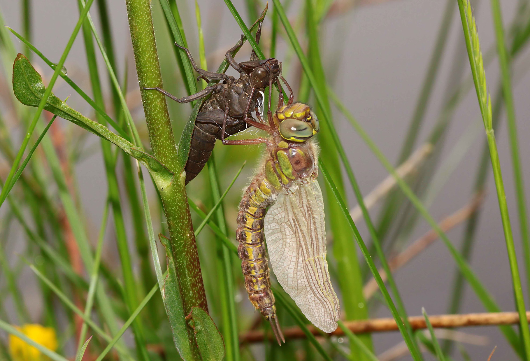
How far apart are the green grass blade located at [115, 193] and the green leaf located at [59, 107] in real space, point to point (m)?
0.04 m
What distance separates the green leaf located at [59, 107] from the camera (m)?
0.11 m
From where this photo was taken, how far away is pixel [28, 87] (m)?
0.10 m
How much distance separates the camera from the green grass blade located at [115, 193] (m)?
0.14 m
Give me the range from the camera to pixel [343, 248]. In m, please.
0.16 m
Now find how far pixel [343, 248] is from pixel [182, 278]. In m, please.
0.06 m
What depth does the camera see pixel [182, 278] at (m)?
0.11 m
